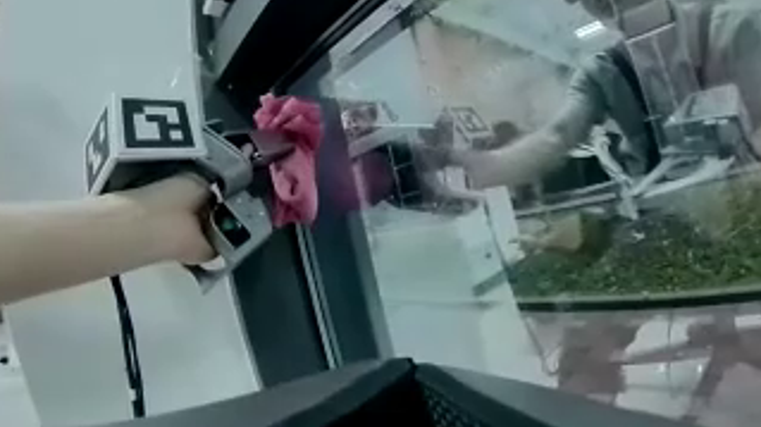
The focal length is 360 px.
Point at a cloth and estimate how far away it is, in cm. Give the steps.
Pixel: (294, 120)
Edge pixels: (288, 98), (288, 223)
Size in the image = 223 - 98 = 125 px
Physical size ≈ 12.7 cm
Depth = focal length · physical size / size in the image = 360 · 12.7 / 125 = 36.6 cm
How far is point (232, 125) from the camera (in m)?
0.46
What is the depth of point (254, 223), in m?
0.27
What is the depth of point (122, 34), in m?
0.39
